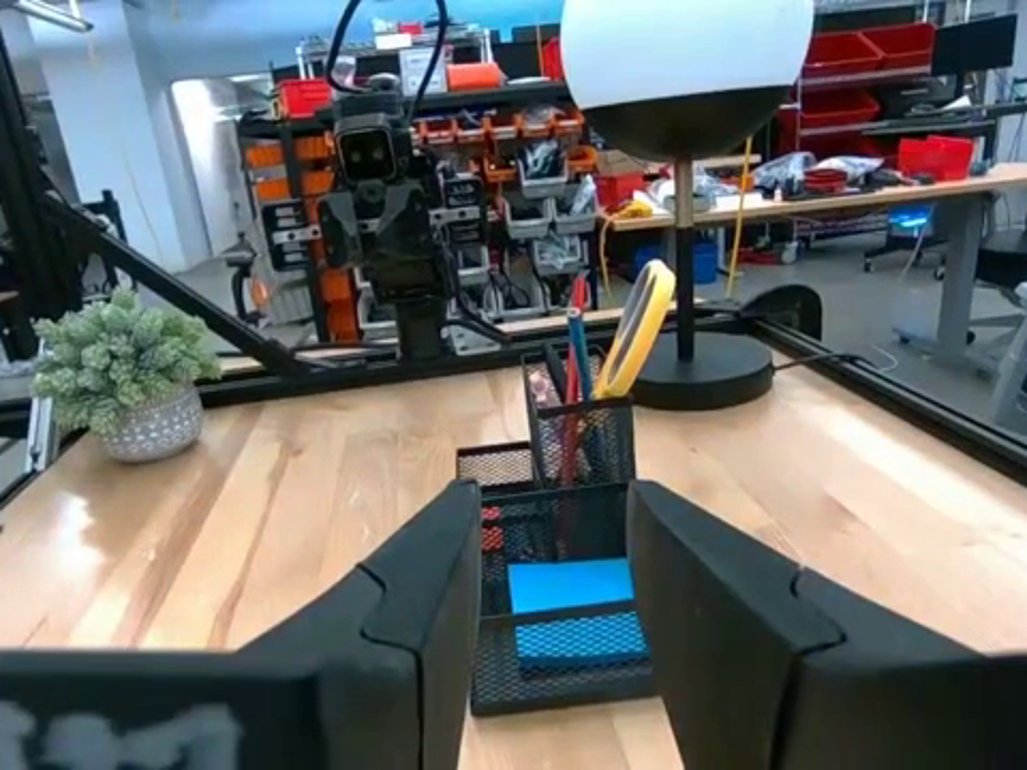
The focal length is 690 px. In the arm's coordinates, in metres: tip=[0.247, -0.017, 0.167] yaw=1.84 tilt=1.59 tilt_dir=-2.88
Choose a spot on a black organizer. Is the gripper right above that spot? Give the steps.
Black organizer: pixel (559, 655)
Going straight down, the gripper lands: below the picture
Offset right in the picture ≈ 0.005 m
Offset up in the picture ≈ 0.167 m
Picture right, in the arm's axes = (cos(yaw), sin(yaw)) = (cos(1.84), sin(1.84)) = (-0.266, 0.964)
Picture up, in the arm's axes = (-sin(yaw), cos(yaw)) = (-0.964, -0.266)
Move = offset right * picture right + offset up * picture up = 0.005 * (-0.266, 0.964) + 0.167 * (-0.964, -0.266) = (-0.162, -0.040) m
Goal = tip + move = (0.247, -0.017) + (-0.162, -0.040) = (0.085, -0.057) m
Distance to move = sqrt((-0.162)^2 + (-0.040)^2) = 0.167 m
Lined up (within 0.02 m)? 0.167 >= 0.02, so no
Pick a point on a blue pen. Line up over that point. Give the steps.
Blue pen: pixel (589, 388)
Going straight down, the gripper lands: below the picture
Offset right in the picture ≈ 0.040 m
Offset up in the picture ≈ 0.279 m
Picture right, in the arm's axes = (cos(yaw), sin(yaw)) = (cos(1.84), sin(1.84)) = (-0.266, 0.964)
Picture up, in the arm's axes = (-sin(yaw), cos(yaw)) = (-0.964, -0.266)
Move = offset right * picture right + offset up * picture up = 0.040 * (-0.266, 0.964) + 0.279 * (-0.964, -0.266) = (-0.280, -0.036) m
Goal = tip + move = (0.247, -0.017) + (-0.280, -0.036) = (-0.033, -0.053) m
Distance to move = sqrt((-0.280)^2 + (-0.036)^2) = 0.282 m
Lined up to begin with (within 0.02 m)? 0.282 >= 0.02, so no
